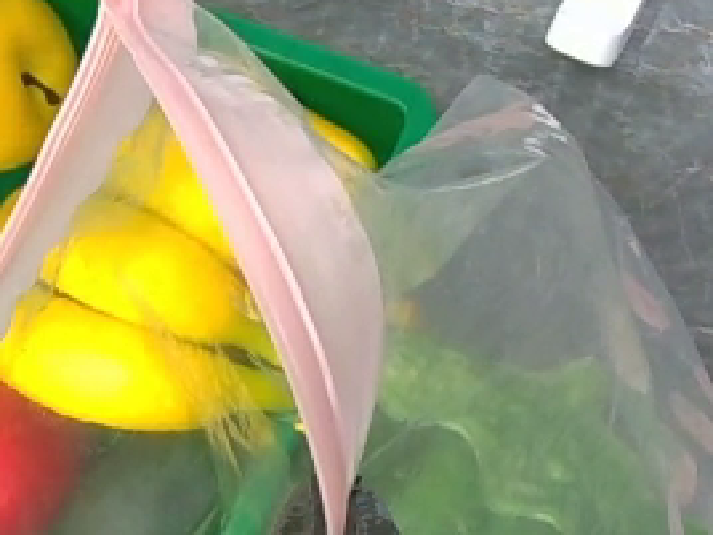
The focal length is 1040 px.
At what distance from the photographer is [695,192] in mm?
434

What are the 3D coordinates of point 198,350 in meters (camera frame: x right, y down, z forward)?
(-0.053, 0.028, 0.344)

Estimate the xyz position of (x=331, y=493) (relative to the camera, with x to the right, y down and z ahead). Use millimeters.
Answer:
(-3, 27, 121)

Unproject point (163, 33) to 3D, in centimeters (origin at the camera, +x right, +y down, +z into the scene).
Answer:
(-2.9, -3.5, 16.1)

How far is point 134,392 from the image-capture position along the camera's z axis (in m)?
0.338

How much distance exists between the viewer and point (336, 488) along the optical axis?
12.1cm

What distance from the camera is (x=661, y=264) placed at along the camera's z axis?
0.429m

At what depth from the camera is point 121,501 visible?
0.383 m

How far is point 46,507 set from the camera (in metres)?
0.382

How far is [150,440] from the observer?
0.376 meters

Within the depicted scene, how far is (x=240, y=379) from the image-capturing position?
0.351m

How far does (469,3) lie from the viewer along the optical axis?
0.465m
